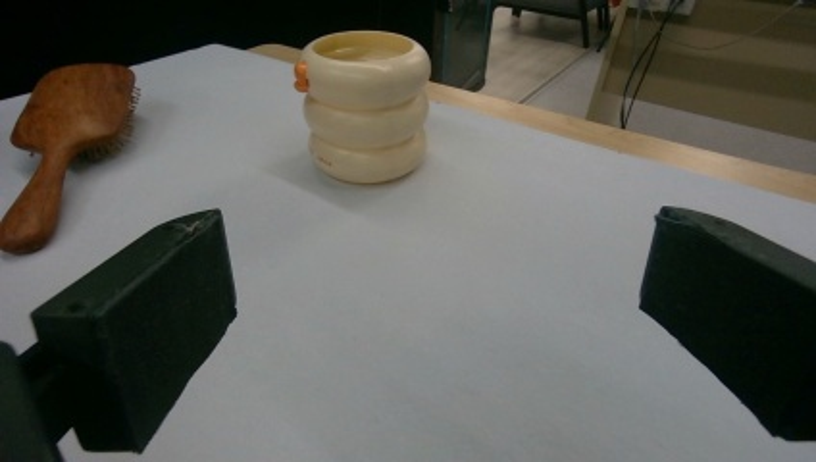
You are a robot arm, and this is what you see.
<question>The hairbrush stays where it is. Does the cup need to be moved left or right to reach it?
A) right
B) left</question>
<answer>B</answer>
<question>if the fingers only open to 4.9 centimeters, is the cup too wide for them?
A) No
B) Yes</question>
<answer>B</answer>
